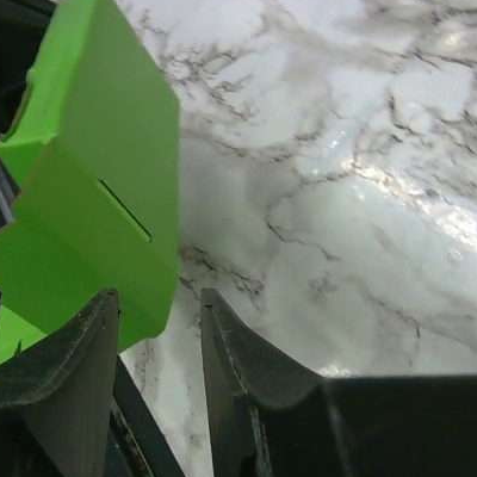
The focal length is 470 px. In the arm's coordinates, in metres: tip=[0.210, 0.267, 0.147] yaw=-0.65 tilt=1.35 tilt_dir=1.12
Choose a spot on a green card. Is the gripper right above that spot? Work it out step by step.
Green card: at (91, 149)
Where the gripper would land: (334, 348)
Offset right in the image ≈ -0.012 m
Offset up in the image ≈ 0.051 m
Image right, in the arm's axes = (cos(yaw), sin(yaw)) = (cos(-0.65), sin(-0.65)) = (0.796, -0.605)
Image up, in the arm's axes = (-sin(yaw), cos(yaw)) = (0.605, 0.796)
Move = offset right × image right + offset up × image up = -0.012 × (0.796, -0.605) + 0.051 × (0.605, 0.796) = (0.021, 0.048) m
New position = tip + move = (0.210, 0.267) + (0.021, 0.048) = (0.231, 0.315) m
Length of the move = √(0.021² + 0.048²) = 0.052 m
Lined up (within 0.02 m)? 0.052 ≥ 0.02, so no
